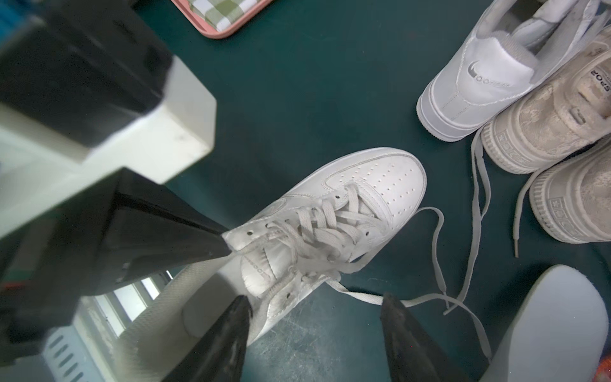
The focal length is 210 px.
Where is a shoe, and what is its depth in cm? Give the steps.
Pixel: (512, 52)
Opposite edges: (478, 22), (532, 89)
Size in pixels = sqrt((532 - 478)^2 + (89 - 22)^2) = 86 px
True size: about 7.3 cm
Distance from the camera = focal length * true size / size in pixels = 210 * 7.3 / 86 = 17.8 cm
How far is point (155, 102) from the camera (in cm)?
5.8
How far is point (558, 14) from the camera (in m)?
0.18
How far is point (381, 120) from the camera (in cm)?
28.0
